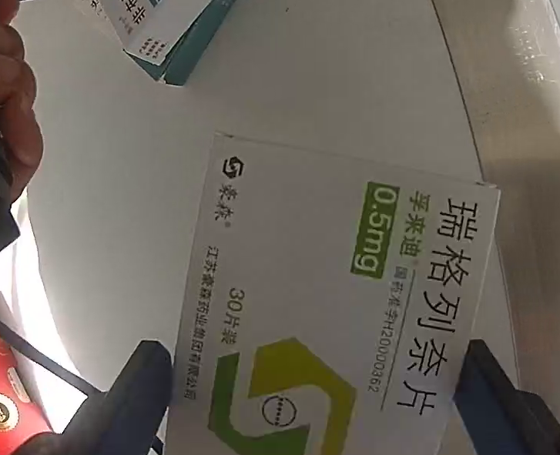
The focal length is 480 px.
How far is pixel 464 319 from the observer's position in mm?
99

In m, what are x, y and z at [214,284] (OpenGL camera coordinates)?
(-0.015, -0.013, -0.110)

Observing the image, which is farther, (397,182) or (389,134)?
(389,134)

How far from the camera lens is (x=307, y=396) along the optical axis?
0.343 feet

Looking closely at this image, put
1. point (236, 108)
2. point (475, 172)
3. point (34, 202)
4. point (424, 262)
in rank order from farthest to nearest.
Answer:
point (34, 202)
point (236, 108)
point (475, 172)
point (424, 262)

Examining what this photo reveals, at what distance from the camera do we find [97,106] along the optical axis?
30.7 centimetres

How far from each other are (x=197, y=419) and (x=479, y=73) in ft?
0.54

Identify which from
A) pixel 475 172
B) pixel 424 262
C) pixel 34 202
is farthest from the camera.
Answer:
pixel 34 202

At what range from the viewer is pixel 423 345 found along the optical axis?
10.1 centimetres

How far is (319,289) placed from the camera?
105 mm

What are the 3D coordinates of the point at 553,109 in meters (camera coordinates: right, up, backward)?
(0.106, 0.046, -0.159)

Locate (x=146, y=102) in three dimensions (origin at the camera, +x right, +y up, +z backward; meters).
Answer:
(-0.084, 0.078, -0.283)

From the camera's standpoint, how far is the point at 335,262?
0.10 m

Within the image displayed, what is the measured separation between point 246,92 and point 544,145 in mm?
153

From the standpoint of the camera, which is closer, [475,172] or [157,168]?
[475,172]

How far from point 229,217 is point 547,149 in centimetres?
13.0

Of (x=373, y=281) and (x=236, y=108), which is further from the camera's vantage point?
(x=236, y=108)

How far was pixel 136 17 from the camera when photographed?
0.22 meters

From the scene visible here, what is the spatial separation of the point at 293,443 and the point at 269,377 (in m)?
0.02

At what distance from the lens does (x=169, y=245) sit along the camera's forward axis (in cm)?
28.4

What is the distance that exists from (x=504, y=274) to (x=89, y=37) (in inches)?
12.14

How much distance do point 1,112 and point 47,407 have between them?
332 mm

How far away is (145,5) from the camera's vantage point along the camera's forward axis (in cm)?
21.8
